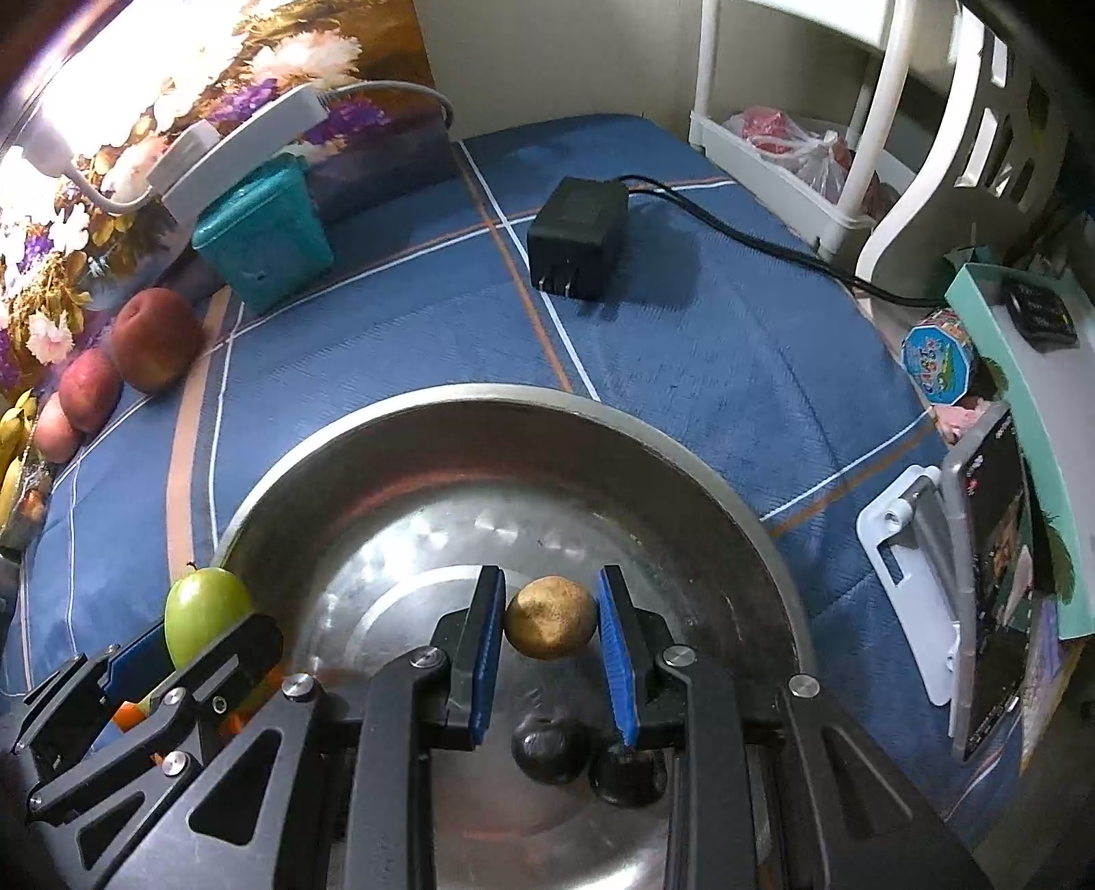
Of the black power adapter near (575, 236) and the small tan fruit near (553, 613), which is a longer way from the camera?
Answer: the black power adapter
